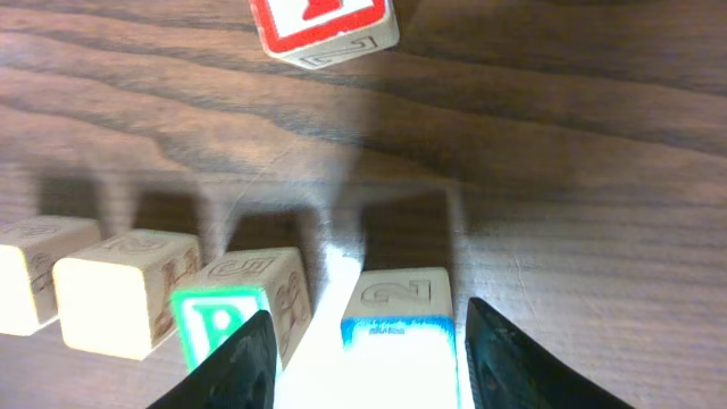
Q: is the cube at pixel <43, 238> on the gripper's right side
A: Nope.
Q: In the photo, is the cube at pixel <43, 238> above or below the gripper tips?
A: In the photo, the cube at pixel <43, 238> is above the gripper tips.
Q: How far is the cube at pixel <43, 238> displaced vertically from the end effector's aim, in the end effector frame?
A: It's 10 mm up.
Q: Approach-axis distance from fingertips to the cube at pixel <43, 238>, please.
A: That'd be 33 mm.
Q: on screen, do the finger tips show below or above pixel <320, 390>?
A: The finger tips appear above pixel <320, 390> in the picture.
